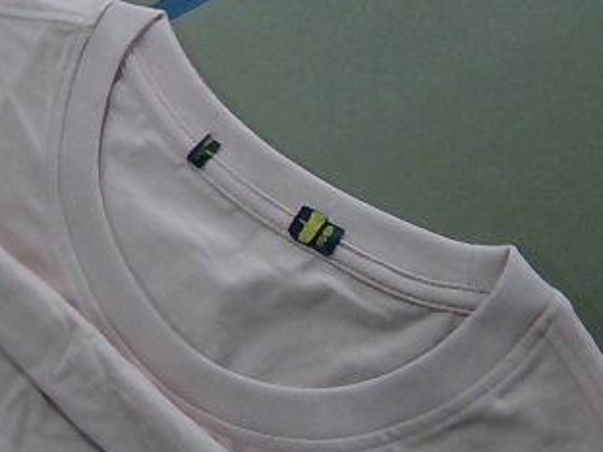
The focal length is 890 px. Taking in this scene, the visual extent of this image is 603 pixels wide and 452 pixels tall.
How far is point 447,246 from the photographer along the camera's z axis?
0.31m

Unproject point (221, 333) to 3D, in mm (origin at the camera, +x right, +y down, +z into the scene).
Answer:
(-28, 37, 315)

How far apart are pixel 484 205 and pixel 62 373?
15.8 cm

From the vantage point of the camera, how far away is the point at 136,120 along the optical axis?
1.075 feet

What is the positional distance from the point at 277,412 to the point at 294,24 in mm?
140

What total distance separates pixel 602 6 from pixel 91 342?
21.5cm

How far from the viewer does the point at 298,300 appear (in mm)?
314

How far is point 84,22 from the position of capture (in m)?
0.34

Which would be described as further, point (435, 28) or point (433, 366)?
point (435, 28)

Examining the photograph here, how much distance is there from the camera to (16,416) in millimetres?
317

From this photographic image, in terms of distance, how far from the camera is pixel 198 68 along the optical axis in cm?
33.3

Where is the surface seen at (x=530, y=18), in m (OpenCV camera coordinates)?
(0.081, -0.074, 0.324)

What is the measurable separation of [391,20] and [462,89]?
37 mm

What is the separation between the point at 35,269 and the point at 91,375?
4.4cm

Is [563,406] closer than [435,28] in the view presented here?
Yes

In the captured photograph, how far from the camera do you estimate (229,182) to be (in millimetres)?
323

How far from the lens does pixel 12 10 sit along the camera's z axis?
34.3 centimetres

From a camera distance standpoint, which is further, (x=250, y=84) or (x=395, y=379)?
(x=250, y=84)

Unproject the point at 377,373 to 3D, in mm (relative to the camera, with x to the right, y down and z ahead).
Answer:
(24, 48, 307)

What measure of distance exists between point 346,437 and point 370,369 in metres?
0.02

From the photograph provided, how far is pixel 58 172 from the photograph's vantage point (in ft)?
1.08
